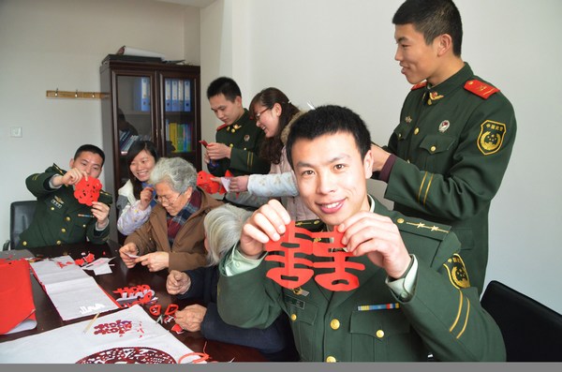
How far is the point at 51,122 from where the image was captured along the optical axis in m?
4.83

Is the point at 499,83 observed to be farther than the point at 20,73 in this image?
No

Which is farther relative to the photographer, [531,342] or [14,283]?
[14,283]

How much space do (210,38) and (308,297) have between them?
365 cm

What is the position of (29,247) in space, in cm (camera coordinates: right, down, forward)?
(-169, 42, 279)

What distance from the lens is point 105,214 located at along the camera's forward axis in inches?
105

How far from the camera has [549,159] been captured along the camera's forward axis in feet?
5.91

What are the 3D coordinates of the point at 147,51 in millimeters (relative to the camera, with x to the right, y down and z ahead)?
(-1627, -1645, 5059)

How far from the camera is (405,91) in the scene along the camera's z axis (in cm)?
244

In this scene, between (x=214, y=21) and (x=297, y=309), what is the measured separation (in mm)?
3603

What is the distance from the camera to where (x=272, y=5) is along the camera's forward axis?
3535 mm

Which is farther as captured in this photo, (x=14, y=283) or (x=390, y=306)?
(x=14, y=283)

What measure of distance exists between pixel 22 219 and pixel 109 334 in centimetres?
228

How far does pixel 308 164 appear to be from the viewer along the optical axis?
1100 mm

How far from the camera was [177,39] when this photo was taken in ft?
17.8

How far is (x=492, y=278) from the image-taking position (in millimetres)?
2068

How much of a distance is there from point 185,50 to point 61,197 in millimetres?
3127

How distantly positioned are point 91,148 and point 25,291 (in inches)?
61.6

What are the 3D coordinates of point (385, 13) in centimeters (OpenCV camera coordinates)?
(63, -105, 252)

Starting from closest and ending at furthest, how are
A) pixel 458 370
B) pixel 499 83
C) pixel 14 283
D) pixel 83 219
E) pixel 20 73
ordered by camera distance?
pixel 458 370 < pixel 14 283 < pixel 499 83 < pixel 83 219 < pixel 20 73

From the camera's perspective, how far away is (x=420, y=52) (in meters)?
1.60

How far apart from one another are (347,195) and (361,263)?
0.59 ft

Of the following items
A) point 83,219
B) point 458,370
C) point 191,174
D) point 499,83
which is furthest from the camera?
point 83,219
